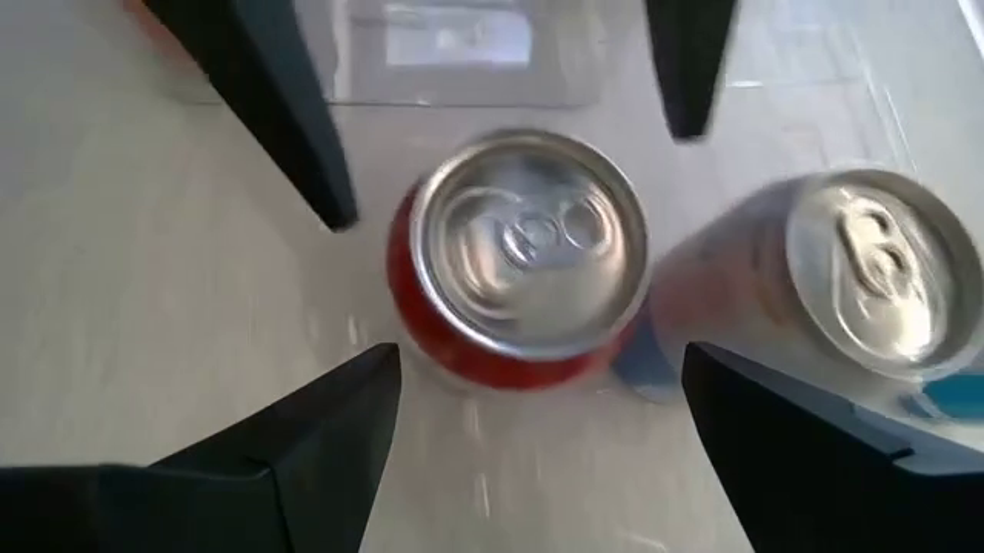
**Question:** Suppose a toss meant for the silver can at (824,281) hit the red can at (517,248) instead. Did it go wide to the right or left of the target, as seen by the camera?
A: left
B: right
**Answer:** A

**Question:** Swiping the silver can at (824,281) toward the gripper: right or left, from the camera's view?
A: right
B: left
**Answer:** B

